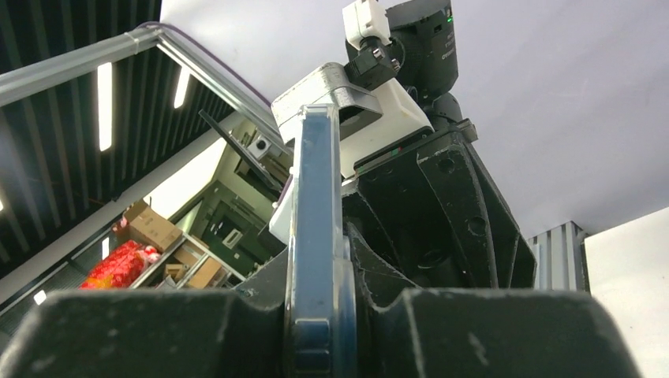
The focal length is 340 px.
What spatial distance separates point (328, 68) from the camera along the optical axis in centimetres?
14.7

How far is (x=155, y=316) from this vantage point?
0.033 meters

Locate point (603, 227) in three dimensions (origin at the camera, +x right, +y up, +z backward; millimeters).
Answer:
(493, -67, -616)

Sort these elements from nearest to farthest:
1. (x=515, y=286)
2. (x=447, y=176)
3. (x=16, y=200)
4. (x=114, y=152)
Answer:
(x=447, y=176) → (x=515, y=286) → (x=16, y=200) → (x=114, y=152)

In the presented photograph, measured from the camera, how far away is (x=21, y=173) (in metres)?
2.489

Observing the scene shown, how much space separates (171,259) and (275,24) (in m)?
3.294

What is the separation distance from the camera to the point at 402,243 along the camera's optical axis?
174 mm

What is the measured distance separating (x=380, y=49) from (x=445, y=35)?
8.4 centimetres

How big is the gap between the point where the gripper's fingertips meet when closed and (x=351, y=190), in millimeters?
36

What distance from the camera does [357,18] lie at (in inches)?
5.87

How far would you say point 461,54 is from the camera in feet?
1.777

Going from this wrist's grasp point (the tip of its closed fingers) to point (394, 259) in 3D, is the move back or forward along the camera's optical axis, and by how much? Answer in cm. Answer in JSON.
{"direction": "forward", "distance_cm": 2.3}

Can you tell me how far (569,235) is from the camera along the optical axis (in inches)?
24.06

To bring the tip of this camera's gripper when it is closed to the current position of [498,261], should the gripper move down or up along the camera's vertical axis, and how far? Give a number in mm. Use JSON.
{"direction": "down", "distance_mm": 21}

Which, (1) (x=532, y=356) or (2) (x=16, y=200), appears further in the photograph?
(2) (x=16, y=200)

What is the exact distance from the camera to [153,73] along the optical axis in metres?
2.934

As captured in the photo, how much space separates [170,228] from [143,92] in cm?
134.6

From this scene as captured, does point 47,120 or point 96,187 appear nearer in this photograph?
point 47,120

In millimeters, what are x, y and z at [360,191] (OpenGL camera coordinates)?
(14, -1, -176)

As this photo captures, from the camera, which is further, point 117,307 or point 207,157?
point 207,157

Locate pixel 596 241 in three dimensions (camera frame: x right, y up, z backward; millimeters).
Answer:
(433, -84, -554)

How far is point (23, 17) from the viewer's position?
176.7 cm

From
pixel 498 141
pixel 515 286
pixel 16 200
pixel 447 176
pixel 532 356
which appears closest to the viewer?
pixel 532 356

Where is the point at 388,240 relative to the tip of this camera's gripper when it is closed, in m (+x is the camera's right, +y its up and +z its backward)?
(0.030, -0.009, -0.026)

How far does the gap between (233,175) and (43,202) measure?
2001 millimetres

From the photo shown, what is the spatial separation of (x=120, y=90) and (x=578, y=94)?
313.2cm

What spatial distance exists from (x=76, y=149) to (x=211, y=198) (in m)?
1.766
